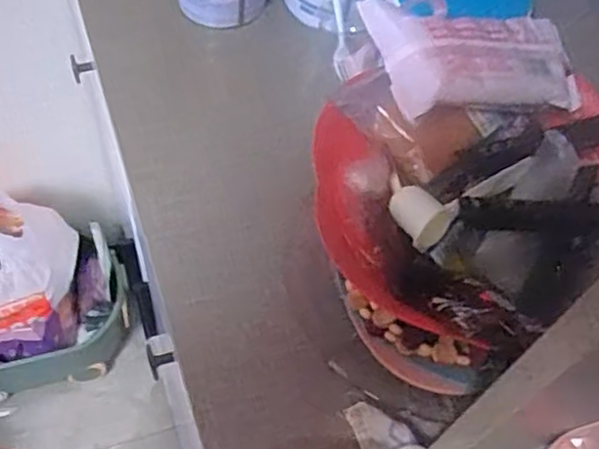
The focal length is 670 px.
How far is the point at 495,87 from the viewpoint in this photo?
458mm

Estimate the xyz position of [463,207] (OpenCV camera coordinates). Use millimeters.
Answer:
(105, -10, 452)

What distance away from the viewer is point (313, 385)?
1.713 ft

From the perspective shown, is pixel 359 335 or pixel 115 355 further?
pixel 115 355

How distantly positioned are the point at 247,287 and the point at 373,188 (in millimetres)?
150

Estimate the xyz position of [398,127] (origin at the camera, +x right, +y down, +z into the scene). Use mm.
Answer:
(68, -67, 486)

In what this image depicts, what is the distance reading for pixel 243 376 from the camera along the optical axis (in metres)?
0.54

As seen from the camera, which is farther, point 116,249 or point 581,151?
point 116,249

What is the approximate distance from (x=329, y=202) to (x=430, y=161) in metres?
0.08

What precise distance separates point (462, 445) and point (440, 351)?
0.325 ft

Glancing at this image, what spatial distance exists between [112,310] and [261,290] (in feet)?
2.79

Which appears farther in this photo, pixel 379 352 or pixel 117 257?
pixel 117 257

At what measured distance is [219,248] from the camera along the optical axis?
0.59m

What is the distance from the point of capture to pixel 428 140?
48.5cm

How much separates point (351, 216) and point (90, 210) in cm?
100.5

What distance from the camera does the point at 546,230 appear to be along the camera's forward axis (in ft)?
1.48

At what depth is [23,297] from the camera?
1108 millimetres

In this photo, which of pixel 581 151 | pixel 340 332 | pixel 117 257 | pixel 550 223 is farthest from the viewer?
pixel 117 257

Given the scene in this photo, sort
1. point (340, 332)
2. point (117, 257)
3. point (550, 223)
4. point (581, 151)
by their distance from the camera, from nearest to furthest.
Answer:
1. point (550, 223)
2. point (581, 151)
3. point (340, 332)
4. point (117, 257)

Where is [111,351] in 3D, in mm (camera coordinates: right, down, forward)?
(-399, 270, 1384)

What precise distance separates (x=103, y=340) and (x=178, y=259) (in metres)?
0.84

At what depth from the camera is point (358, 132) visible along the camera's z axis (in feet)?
1.64

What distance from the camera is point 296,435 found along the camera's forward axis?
50.9 cm
